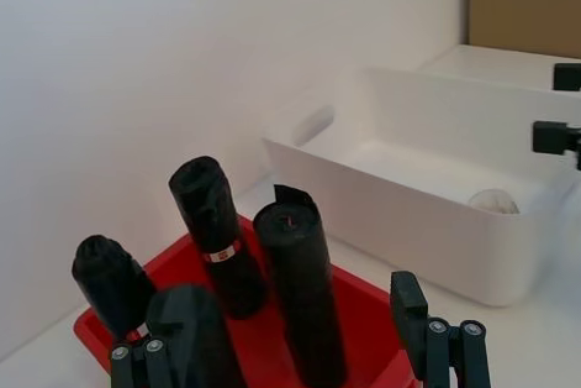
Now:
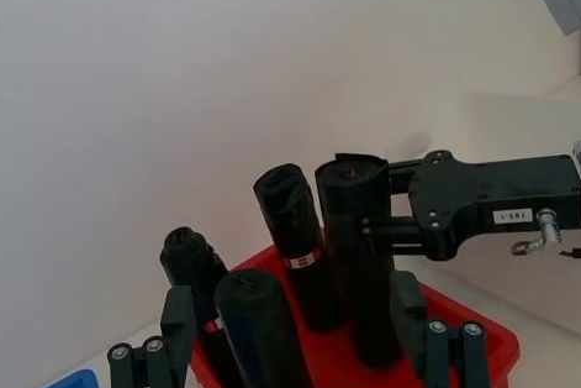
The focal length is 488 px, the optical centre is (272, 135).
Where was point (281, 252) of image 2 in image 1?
[201, 248]
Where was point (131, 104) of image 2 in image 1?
[18, 92]
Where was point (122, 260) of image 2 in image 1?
[18, 263]
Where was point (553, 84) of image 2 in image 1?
[436, 53]
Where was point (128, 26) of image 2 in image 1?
[9, 2]
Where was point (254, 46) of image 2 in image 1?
[156, 23]
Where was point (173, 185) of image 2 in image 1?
[72, 178]
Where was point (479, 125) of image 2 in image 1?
[378, 99]
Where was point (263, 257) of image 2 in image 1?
[177, 249]
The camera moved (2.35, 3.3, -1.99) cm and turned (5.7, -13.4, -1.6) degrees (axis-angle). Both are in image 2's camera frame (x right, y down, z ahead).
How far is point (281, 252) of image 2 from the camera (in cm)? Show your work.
Match in image 1: (201, 248)
Lens distortion: small
Corrected for the turn = (201, 248) rotated by (-5.7, 13.4, 1.6) degrees = (312, 299)
Parallax in y = 299 - 252 = 47 px
Pixels from centre = 299 - 135 = 164 px
Depth = (focal length * move down - pixels from centre * move ahead) / parallax = (488 * 3.3 - 164 * (-1.99)) / 47 = (1610.4 - (-326.36)) / 47 = 1936.76 / 47 = 41.2 cm
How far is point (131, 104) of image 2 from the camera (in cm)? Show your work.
Match in image 1: (18, 92)
Lens distortion: small
Corrected for the turn = (18, 92) rotated by (-5.7, 13.4, 1.6) degrees = (151, 138)
Parallax in y = 138 - 104 = 34 px
Pixels from centre = 138 - 135 = 3 px
Depth = (focal length * move down - pixels from centre * move ahead) / parallax = (488 * 3.3 - 3 * (-1.99)) / 34 = (1610.4 - (-5.97)) / 34 = 1616.37 / 34 = 47.5 cm
